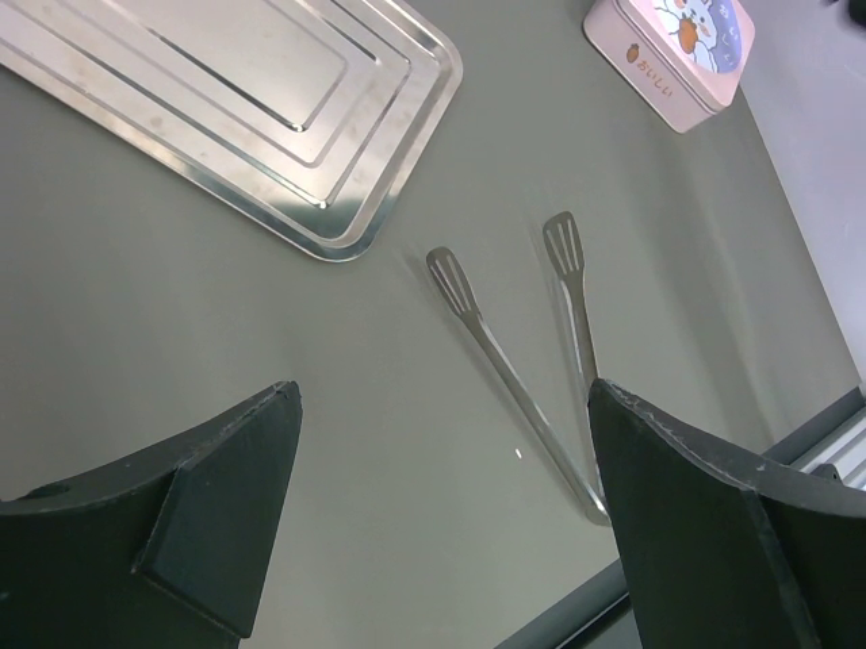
Horizontally, the silver tray located at (299, 108) is offset from the gripper to the left.
The silver tray located at (299, 108) sits 0.41 meters from the camera.
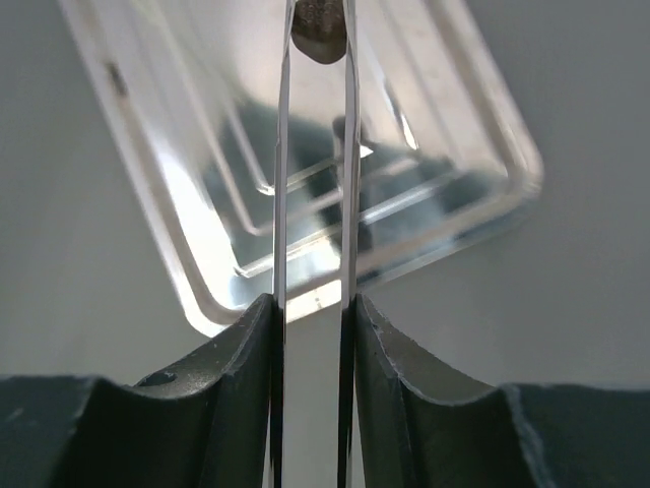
Horizontally, the silver tray located at (184, 71) is offset from the gripper to the left.
The silver tray located at (184, 71) sits 0.29 meters from the camera.
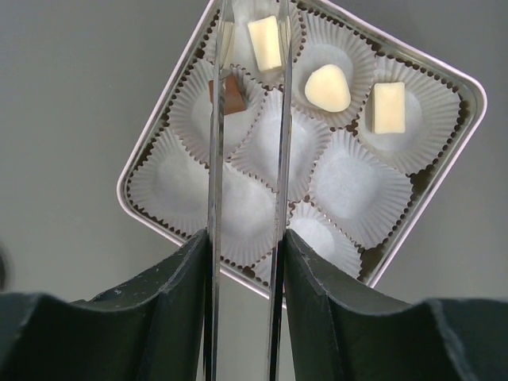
Horizontally, the silver tray located at (376, 258) is offset from the gripper to the right.
The silver tray located at (376, 258) sits 0.21 meters from the camera.
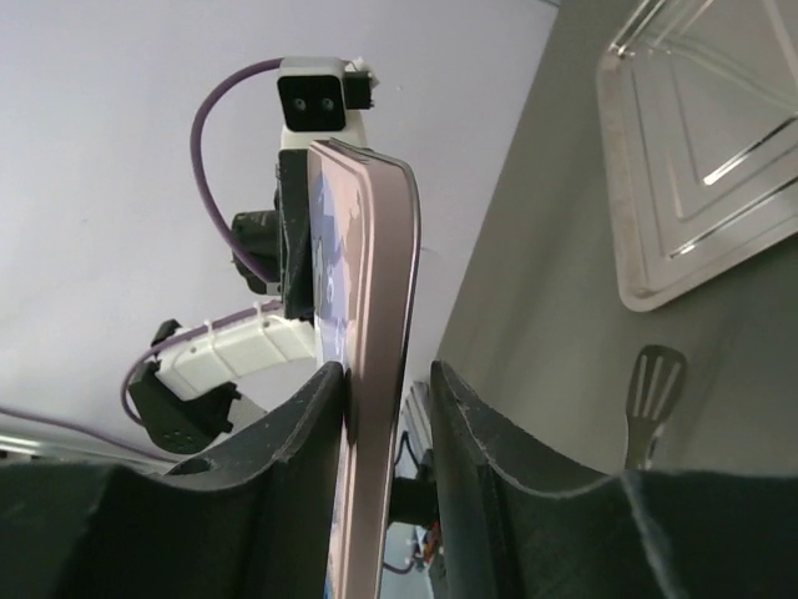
Horizontally, the silver tray located at (700, 74) is offset from the gripper to the right.
The silver tray located at (700, 74) sits 0.41 meters from the camera.
